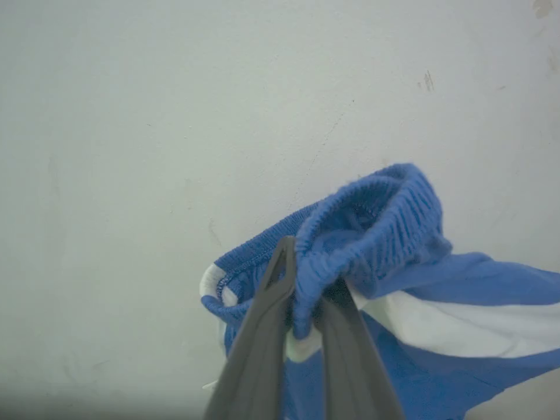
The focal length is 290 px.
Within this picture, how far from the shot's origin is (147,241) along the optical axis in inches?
11.03

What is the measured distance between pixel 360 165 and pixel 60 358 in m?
0.41

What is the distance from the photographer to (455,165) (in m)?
0.27

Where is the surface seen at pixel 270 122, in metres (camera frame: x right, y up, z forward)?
(-0.007, 0.071, 0.235)

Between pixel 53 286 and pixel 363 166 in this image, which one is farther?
pixel 53 286

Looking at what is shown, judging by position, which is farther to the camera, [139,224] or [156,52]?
[139,224]

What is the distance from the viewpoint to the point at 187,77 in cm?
22.9

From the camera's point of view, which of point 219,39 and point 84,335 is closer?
point 219,39

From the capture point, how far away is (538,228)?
29.0 centimetres

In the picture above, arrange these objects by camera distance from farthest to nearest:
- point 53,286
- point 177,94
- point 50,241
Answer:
1. point 53,286
2. point 50,241
3. point 177,94

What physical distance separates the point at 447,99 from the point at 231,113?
7.97 inches

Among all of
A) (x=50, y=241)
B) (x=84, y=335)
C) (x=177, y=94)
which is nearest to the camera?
(x=177, y=94)

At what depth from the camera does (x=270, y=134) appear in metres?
0.24

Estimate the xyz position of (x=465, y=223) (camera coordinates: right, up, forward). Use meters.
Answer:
(0.196, -0.015, 0.284)

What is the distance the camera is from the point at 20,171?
0.803ft

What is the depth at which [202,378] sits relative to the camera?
15.46 inches

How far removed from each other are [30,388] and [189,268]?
1.011ft

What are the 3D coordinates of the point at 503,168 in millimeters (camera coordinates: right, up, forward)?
(241, 44, 281)

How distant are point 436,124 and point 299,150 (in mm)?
140

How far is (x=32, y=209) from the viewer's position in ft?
0.86

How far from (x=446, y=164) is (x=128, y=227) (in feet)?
1.00

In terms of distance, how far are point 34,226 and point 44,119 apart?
0.10 metres

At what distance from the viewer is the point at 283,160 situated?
0.805 ft
